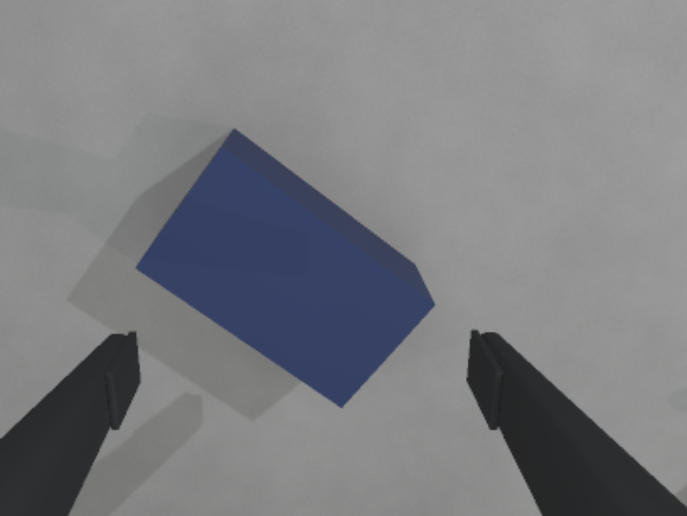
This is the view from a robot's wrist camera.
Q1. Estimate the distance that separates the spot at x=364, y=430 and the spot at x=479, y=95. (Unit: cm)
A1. about 13.4 cm

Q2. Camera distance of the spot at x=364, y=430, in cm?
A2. about 26.6 cm

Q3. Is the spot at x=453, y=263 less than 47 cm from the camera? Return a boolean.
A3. true

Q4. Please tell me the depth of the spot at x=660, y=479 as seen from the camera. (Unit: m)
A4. about 0.282 m

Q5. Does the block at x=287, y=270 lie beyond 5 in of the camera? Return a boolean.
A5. true

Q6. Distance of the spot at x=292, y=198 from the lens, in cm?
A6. about 19.5 cm

